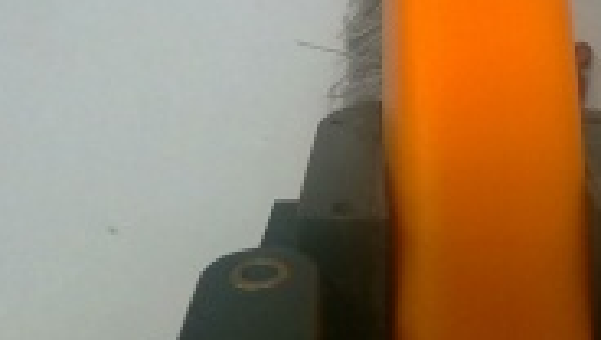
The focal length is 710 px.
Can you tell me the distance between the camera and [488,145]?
75mm

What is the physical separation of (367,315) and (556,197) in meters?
0.03

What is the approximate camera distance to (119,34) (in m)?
0.20

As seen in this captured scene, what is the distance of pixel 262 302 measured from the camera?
2.73 inches

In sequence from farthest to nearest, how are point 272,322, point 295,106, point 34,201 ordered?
point 34,201 > point 295,106 > point 272,322

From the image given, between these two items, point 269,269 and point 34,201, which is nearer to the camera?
point 269,269

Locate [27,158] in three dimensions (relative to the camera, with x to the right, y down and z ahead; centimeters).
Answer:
(-7.2, -0.3, 20.4)

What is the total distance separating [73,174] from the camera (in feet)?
0.64

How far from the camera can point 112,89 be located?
7.72 inches

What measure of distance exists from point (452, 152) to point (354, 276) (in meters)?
0.02

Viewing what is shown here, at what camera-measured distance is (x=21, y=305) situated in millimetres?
191

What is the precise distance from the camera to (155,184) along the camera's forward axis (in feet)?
0.59

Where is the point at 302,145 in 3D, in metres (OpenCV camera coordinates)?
(0.001, -0.006, 0.163)

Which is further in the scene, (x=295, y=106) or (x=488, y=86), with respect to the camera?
(x=295, y=106)

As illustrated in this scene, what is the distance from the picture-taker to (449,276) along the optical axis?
0.07 meters

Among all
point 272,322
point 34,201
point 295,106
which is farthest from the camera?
point 34,201

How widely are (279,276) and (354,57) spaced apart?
0.09 metres

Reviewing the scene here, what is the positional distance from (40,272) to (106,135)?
3.8cm

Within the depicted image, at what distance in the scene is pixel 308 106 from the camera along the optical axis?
0.542 feet

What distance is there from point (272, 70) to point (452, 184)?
10.3 cm

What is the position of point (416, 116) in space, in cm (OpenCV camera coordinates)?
(1.3, -0.6, 7.7)
